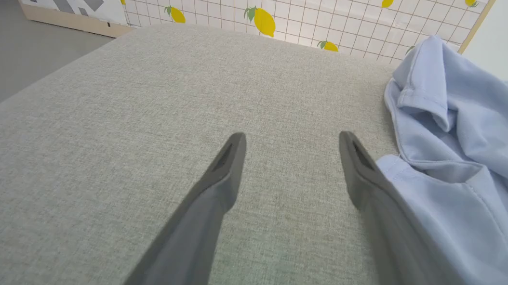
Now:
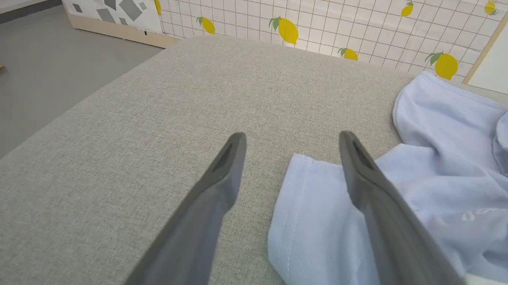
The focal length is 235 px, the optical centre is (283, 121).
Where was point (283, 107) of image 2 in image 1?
[250, 105]
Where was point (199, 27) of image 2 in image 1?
[168, 18]
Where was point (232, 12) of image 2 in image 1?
[203, 1]
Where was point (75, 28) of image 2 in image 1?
[30, 20]
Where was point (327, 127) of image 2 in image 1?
[304, 129]
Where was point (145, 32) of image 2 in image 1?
[108, 23]
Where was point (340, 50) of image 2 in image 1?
[320, 43]
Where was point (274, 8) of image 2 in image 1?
out of view
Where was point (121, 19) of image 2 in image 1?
[80, 10]
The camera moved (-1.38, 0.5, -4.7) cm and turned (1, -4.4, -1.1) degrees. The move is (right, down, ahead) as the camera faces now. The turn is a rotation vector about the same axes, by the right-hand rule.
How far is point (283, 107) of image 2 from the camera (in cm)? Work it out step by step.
In image 1: (250, 105)
Lens distortion: small
Without the rotation = (250, 105) rotated by (-1, 4.4, 1.1) degrees = (269, 109)
Disparity in x = 269 − 283 = -14 px
Pixels from centre = 269 − 283 = -14 px
Depth = (focal length × move right − pixels from centre × move ahead) ÷ disparity = (235 × (-1.38) − (-14) × (-4.7)) ÷ (-14) = (-324.3 − 65.8) ÷ (-14) = -390.1 ÷ (-14) = 27.9 cm
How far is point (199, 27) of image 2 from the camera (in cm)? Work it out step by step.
In image 1: (168, 18)
Lens distortion: small
Without the rotation = (168, 18) rotated by (-1, 4.4, 1.1) degrees = (192, 24)
Disparity in x = 192 − 199 = -7 px, too small to triangulate
Depth ≈ 97.7 cm
